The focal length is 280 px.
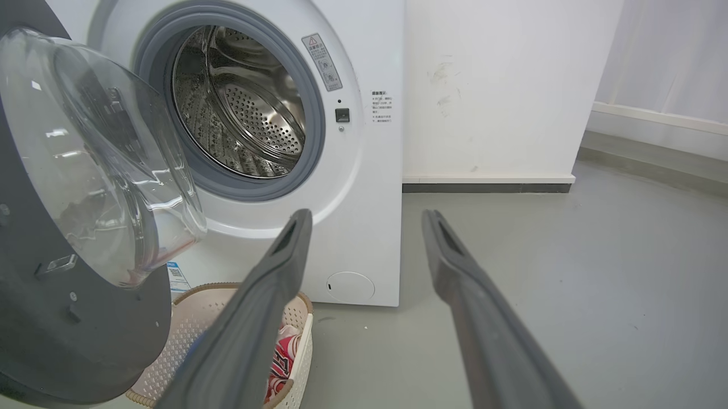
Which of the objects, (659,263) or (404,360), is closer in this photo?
(404,360)

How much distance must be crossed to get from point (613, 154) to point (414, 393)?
143.1 cm

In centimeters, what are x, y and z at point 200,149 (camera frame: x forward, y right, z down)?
(60.0, -34.2, -11.2)

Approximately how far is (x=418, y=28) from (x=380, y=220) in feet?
2.209

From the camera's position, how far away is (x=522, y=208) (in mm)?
1030

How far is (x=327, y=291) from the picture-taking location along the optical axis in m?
0.663

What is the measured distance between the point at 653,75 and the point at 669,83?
7.2 centimetres

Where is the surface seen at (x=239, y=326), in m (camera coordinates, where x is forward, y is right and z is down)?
(0.067, -0.029, 0.030)

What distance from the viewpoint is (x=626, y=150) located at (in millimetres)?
1299

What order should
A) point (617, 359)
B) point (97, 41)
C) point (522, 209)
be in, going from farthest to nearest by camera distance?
point (522, 209) > point (617, 359) > point (97, 41)

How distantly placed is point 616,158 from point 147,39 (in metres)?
1.742

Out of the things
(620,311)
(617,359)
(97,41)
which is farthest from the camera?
(620,311)

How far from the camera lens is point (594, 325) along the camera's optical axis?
62.2 centimetres

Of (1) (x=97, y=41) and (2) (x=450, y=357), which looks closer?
(1) (x=97, y=41)

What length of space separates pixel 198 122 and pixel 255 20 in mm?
417

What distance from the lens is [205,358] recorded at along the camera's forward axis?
59mm

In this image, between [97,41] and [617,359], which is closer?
[97,41]

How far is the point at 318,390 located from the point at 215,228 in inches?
15.28

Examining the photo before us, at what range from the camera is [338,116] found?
45.7cm

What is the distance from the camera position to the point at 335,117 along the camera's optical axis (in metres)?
0.458

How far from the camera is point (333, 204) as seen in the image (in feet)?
1.770

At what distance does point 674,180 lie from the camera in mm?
1122

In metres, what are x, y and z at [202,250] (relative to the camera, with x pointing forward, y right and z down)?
(0.630, -0.354, 0.108)
